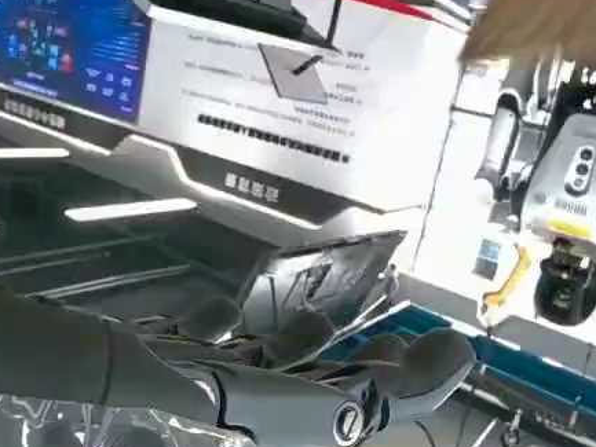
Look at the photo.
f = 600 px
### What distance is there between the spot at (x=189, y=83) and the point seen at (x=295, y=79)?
13.0 ft.

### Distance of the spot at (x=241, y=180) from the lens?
18.8 ft.

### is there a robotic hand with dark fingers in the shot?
Yes, a dark robotic hand reaches in along the bottom.

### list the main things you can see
robotic hand, wall panel with text, blue screen, slanted dark panel, grey-and-black machine, yellow-orange part, light strips

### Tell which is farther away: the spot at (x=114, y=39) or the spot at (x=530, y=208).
The spot at (x=114, y=39).

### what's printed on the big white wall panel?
rows of dark text

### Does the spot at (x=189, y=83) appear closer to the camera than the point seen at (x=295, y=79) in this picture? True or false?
False.

